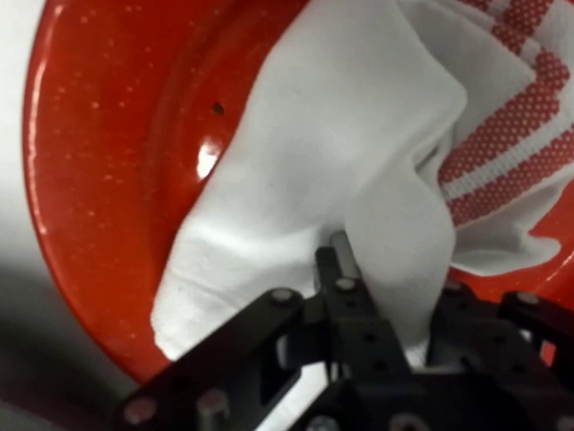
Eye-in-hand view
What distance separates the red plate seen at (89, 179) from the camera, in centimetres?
The depth is 14.4 cm.
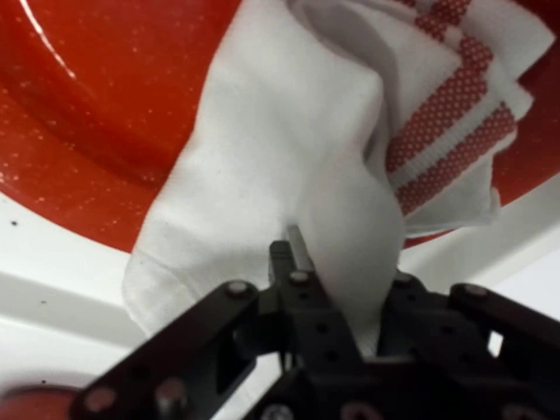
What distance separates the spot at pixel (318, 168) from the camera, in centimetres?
The depth is 14.5 cm.
